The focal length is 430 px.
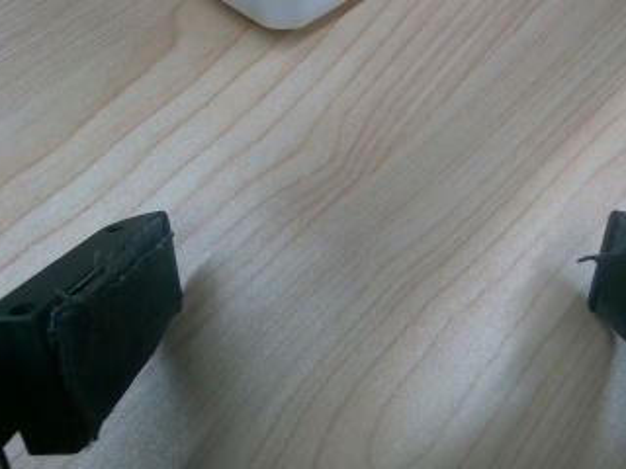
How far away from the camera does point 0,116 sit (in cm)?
13.8

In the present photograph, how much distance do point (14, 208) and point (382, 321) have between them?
10.5cm

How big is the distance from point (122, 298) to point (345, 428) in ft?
0.178

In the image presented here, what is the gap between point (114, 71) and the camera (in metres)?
0.140

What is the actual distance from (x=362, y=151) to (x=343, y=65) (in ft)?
0.106

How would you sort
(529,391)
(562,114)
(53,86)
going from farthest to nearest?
1. (53,86)
2. (562,114)
3. (529,391)

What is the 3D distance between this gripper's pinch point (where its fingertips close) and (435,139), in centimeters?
3.4

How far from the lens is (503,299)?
0.327 feet

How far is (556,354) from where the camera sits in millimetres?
94

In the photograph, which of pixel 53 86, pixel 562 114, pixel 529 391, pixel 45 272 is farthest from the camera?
pixel 53 86

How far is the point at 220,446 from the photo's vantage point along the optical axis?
0.095 m

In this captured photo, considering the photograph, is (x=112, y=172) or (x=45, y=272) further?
(x=112, y=172)

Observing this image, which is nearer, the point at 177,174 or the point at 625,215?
the point at 625,215

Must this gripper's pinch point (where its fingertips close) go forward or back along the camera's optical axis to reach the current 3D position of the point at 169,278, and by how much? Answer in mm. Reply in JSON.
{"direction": "back", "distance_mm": 21}

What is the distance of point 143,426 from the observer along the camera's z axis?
9.8 centimetres

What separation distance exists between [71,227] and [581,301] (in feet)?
0.438

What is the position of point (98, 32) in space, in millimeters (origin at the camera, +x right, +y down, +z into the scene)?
(-71, -68, 148)

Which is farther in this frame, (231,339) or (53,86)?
(53,86)

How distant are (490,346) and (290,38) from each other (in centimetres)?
11.1

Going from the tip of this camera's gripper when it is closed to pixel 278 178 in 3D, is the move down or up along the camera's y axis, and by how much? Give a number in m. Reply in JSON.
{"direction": "up", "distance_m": 0.017}

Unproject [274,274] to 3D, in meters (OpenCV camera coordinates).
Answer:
(-0.009, 0.010, 0.109)

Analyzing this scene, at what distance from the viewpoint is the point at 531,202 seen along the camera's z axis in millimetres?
108

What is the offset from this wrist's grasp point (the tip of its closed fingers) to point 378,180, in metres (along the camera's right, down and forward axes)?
(-0.002, -0.017, 0.005)

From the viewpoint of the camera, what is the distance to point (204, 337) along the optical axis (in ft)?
0.344

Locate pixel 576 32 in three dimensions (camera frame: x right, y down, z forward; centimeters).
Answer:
(8.5, -6.6, 12.9)

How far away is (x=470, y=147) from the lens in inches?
4.57

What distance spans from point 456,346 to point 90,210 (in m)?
0.103
